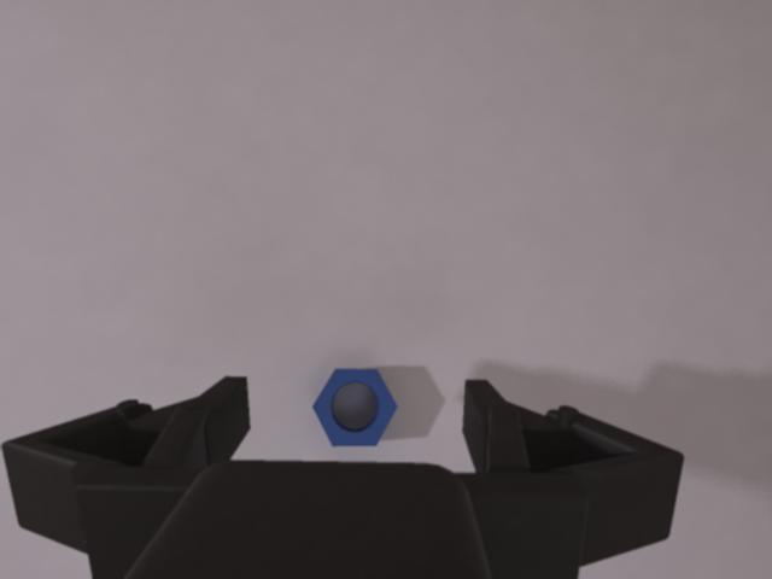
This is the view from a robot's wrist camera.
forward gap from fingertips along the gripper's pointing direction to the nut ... 3.9 centimeters
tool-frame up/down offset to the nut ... down 3.5 centimeters
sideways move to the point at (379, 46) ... right 0.3 centimeters
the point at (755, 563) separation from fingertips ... 21.3 centimeters
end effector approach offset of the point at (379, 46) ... 15.5 centimeters
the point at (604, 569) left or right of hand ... right
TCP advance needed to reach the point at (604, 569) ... 3.7 centimeters
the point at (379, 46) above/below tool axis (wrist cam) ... up 15.7 centimeters
